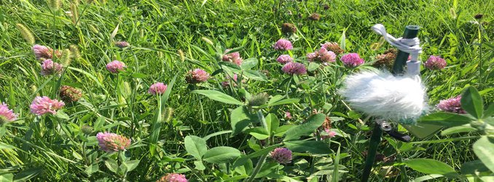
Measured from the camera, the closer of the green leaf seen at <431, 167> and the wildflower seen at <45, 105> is the green leaf.
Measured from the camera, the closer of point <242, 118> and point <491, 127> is point <491, 127>.
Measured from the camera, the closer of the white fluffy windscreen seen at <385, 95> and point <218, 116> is the white fluffy windscreen seen at <385, 95>.
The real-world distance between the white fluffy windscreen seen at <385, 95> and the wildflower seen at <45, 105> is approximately 27.9 cm.
